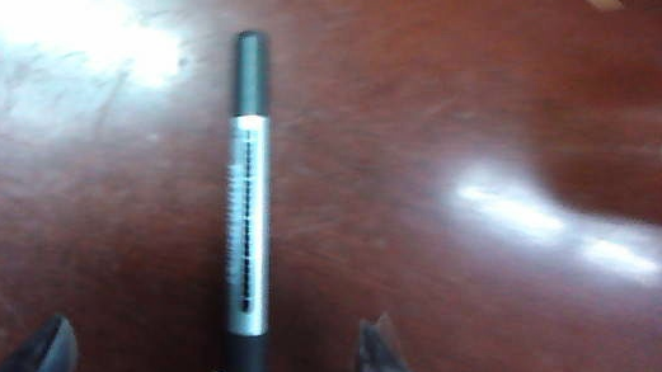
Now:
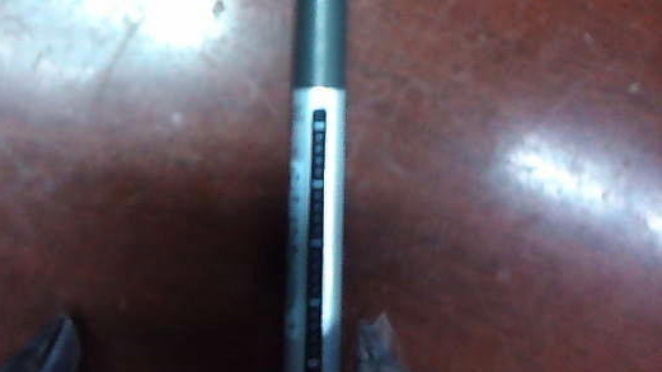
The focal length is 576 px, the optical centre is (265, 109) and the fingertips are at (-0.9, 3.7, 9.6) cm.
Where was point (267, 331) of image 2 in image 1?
[216, 282]
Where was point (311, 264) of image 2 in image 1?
[245, 233]
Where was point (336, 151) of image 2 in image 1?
[262, 159]
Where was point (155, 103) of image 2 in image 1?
[138, 127]
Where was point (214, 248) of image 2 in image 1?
[178, 225]
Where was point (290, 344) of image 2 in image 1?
[230, 287]
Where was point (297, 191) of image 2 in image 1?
[235, 184]
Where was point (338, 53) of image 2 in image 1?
[262, 94]
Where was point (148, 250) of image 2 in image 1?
[132, 227]
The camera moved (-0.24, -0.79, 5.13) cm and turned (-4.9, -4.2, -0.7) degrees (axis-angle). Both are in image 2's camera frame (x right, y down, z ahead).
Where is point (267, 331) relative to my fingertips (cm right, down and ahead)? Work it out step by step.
In image 1: (216, 282)
Lens distortion: small
With the camera's turn undone = (216, 282) rotated by (4.9, 4.2, 0.7) degrees = (257, 229)
Shift in y = 229 - 331 = -102 px
Pixels from centre = 229 - 109 = 120 px
Depth = (focal length × move down - pixels from centre × move ahead) / shift = (576 × (-0.79) - 120 × 5.13) / (-102) = (-455.04 - 615.6) / (-102) = -1070.64 / (-102) = 10.5 cm
Right of the camera = (x - centre x) × depth / focal length = (267 - 265) × 10.5 / 576 = 0.0 cm
Down from the camera = (y - centre y) × depth / focal length = (331 - 109) × 10.5 / 576 = 4.0 cm
From the fingertips = (right, down, depth) - fingertips = (0.0, 4.0, 10.5) - (-0.9, 3.7, 9.6) = (0.9, 0.3, 0.9) cm
Would closing now pinch that exact spot? maybe
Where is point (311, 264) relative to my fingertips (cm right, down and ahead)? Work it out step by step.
In image 1: (245, 233)
Lens distortion: small
With the camera's turn undone = (245, 233) rotated by (4.9, 4.2, 0.7) degrees = (286, 182)
Shift in y = 182 - 264 = -82 px
Pixels from centre = 182 - 109 = 73 px
Depth = (focal length × move down - pixels from centre × move ahead) / shift = (576 × (-0.79) - 73 × 5.13) / (-82) = (-455.04 - 374.49) / (-82) = -829.53 / (-82) = 10.1 cm
Right of the camera = (x - centre x) × depth / focal length = (311 - 265) × 10.1 / 576 = 0.8 cm
Down from the camera = (y - centre y) × depth / focal length = (264 - 109) × 10.1 / 576 = 2.7 cm
From the fingertips = (right, down, depth) - fingertips = (0.8, 2.7, 10.1) - (-0.9, 3.7, 9.6) = (1.7, -1.0, 0.5) cm
Would closing now pinch that exact spot? maybe
